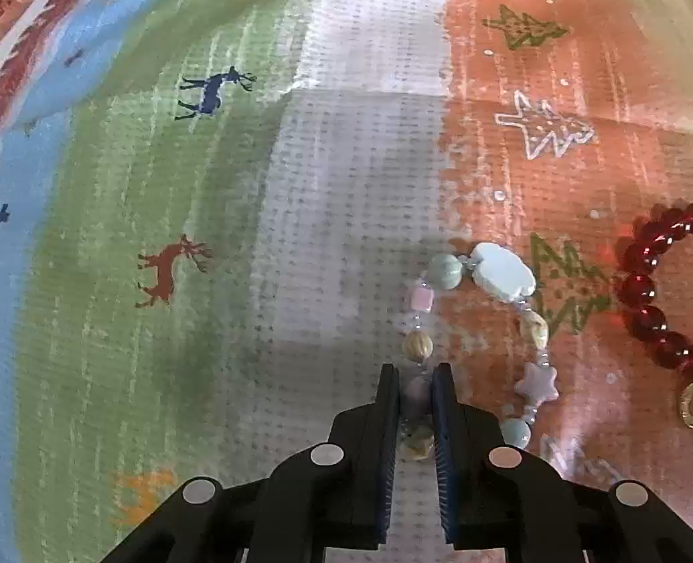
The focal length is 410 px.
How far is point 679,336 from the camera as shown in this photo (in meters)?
0.110

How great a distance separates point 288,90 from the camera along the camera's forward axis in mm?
159

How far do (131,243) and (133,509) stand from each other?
0.100m

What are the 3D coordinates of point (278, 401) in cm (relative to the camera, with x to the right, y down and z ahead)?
(-2.2, 3.7, 12.4)

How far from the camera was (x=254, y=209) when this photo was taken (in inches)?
5.67

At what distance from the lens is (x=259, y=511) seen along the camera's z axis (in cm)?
6.5

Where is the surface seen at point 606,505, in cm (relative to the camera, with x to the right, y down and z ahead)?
(4.7, 4.3, 5.7)

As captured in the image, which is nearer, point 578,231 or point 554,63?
point 578,231

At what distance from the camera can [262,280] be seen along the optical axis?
0.136 meters

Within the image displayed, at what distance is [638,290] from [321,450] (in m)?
0.119

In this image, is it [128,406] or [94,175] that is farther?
[94,175]

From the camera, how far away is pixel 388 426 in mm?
92

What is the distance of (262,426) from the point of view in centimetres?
12.2

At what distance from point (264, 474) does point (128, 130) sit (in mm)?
157

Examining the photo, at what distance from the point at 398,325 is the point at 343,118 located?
0.271 feet

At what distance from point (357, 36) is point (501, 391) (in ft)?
0.524

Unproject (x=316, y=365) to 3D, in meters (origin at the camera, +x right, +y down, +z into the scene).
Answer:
(-0.010, 0.026, 0.126)

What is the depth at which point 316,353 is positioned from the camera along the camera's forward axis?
0.417 ft

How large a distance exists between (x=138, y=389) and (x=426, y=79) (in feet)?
0.536

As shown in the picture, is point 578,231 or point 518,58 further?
point 518,58

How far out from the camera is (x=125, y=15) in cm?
19.9
